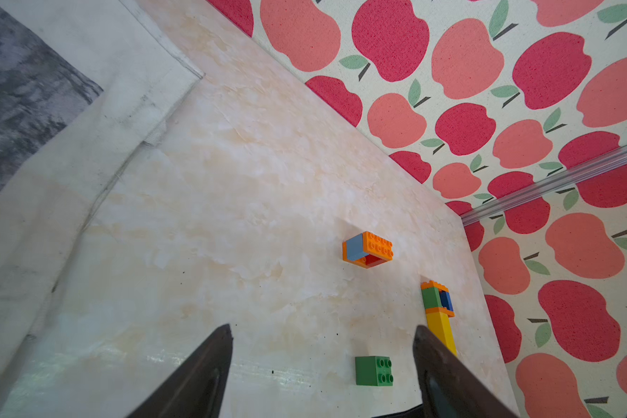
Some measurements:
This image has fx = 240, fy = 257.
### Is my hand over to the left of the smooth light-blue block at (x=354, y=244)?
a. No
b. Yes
b

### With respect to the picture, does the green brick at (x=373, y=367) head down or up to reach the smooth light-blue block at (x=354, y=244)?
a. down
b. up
b

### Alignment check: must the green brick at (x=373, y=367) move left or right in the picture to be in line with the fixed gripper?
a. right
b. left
b

